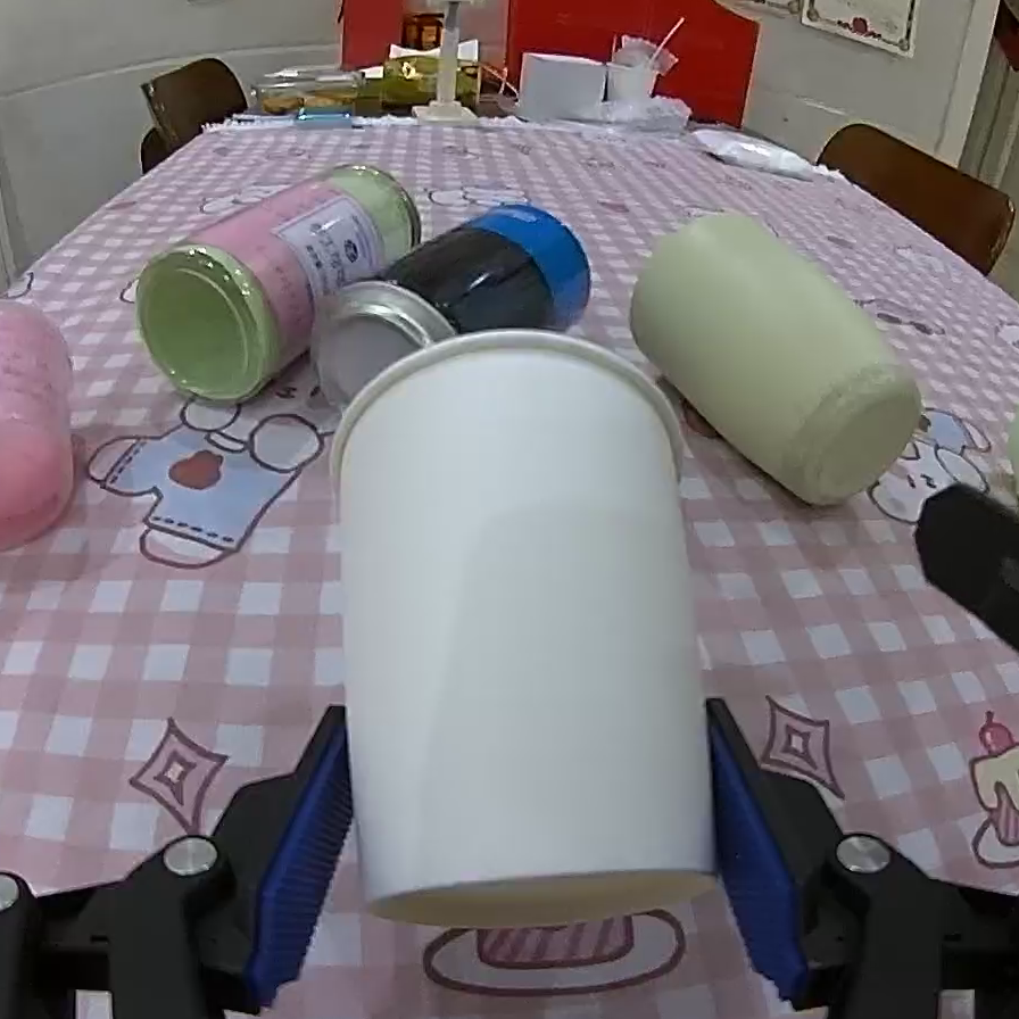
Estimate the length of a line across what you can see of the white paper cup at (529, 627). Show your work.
Physical size ~ 5.5 cm
Edge pixels: (344, 643), (693, 613)
Apparent size = sqrt((693 - 344)**2 + (643 - 613)**2) = 350 px
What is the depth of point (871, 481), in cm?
23.6
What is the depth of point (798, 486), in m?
0.23
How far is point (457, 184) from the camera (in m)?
0.50
